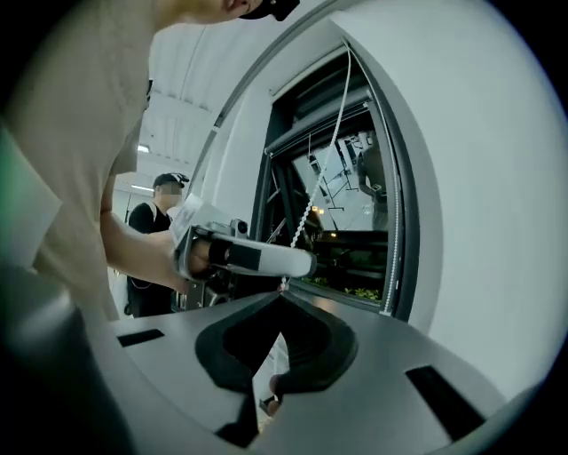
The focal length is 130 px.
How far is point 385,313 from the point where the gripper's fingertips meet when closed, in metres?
0.397

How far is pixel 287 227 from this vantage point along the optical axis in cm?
100.1

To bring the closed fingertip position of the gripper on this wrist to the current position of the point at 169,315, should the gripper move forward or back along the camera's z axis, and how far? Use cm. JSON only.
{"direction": "back", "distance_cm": 5.6}

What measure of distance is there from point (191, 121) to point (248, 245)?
2.518 meters

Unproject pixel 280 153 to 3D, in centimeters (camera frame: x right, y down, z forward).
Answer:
(-1.2, -48.1, 81.9)

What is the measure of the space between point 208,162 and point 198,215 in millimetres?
2867

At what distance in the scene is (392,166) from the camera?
1.071 ft

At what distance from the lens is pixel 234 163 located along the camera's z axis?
749 mm

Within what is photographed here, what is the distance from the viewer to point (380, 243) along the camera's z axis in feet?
2.646

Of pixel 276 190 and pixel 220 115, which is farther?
pixel 220 115

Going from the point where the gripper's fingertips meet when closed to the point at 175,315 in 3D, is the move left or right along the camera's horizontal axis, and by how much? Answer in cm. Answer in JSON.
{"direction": "left", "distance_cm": 4.9}

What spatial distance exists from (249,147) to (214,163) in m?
0.999

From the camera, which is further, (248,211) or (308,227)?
(308,227)

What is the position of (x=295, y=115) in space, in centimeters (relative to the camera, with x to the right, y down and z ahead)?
(13.7, -113.0, 114.2)

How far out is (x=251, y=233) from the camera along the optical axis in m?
0.824

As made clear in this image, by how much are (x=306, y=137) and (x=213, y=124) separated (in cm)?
166.6

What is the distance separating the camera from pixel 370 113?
0.379 metres

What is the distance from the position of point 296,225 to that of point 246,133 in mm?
761

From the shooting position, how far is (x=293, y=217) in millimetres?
1016

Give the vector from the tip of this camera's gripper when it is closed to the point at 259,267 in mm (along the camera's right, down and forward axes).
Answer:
(-12, -17, 7)

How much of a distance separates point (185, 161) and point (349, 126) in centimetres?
377.9

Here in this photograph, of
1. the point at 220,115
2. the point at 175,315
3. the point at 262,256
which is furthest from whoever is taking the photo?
the point at 220,115

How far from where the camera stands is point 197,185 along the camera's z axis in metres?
3.079

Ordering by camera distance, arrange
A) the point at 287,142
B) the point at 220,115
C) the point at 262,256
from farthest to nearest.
the point at 220,115, the point at 287,142, the point at 262,256

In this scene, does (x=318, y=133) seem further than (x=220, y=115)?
No

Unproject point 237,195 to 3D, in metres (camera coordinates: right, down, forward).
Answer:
(-0.263, -0.181, 0.764)

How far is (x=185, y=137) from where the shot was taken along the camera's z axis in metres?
1.921
